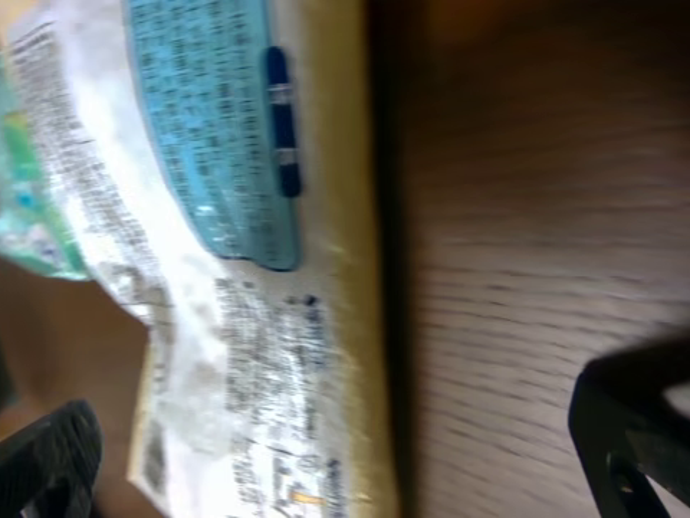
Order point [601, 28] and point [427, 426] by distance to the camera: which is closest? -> Point [601, 28].
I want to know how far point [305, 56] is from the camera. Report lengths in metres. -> ~0.08 meters.
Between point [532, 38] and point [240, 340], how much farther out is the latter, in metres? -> ~0.03 meters.
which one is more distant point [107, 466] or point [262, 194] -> Point [107, 466].
